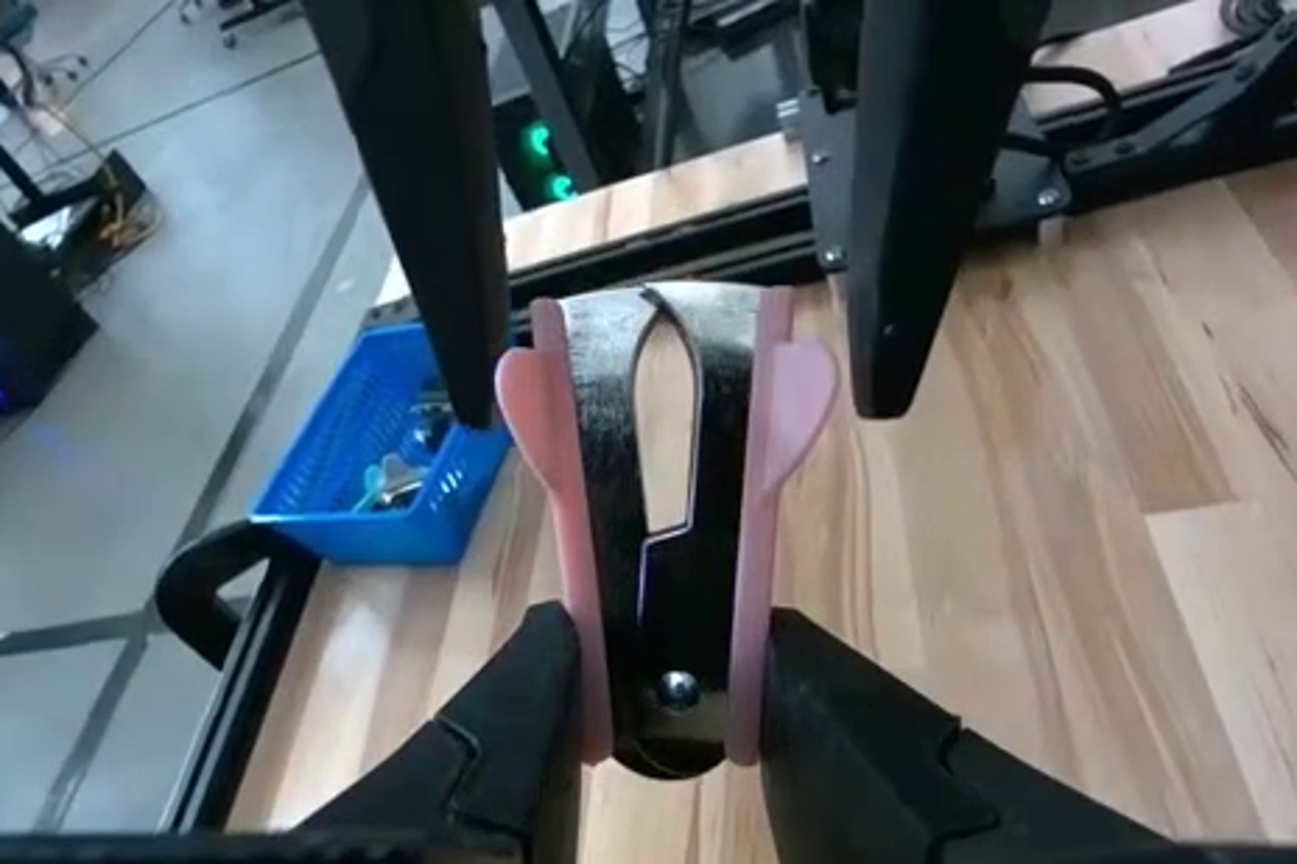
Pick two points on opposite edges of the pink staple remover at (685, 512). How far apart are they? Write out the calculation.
Physical size ≈ 5.3 cm
Endpoints: (652, 287), (723, 759)
Size in pixels = sqrt((723 - 652)^2 + (759 - 287)^2) = 477 px
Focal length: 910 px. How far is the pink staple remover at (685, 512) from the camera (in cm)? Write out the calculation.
Distance from the camera = focal length * physical size / size in pixels = 910 * 5.3 / 477 = 10.1 cm
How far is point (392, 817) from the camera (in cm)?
6.1
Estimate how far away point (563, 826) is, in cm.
8.3
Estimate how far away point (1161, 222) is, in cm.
44.6
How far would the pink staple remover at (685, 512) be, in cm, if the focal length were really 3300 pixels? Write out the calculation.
Distance from the camera = focal length * physical size / size in pixels = 3300 * 5.3 / 477 = 36.7 cm
